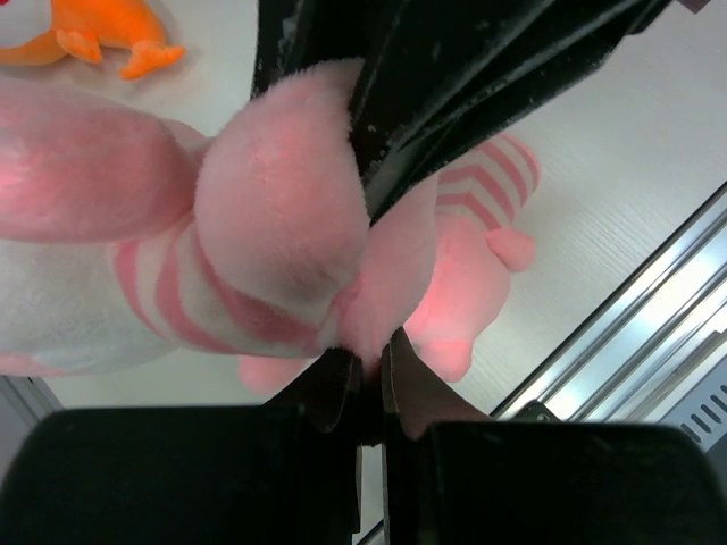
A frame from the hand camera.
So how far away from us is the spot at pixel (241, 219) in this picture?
Approximately 6.2 centimeters.
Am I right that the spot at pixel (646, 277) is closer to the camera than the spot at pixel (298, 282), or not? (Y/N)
N.
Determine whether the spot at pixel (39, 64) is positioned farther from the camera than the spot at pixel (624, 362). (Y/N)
Y.
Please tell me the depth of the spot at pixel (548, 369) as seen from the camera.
Approximately 36.9 centimeters.
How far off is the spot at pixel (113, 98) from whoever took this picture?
Approximately 45.2 centimeters.
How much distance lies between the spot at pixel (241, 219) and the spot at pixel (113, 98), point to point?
Approximately 49.2 centimeters.
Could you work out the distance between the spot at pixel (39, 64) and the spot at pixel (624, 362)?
Approximately 61.2 centimeters.
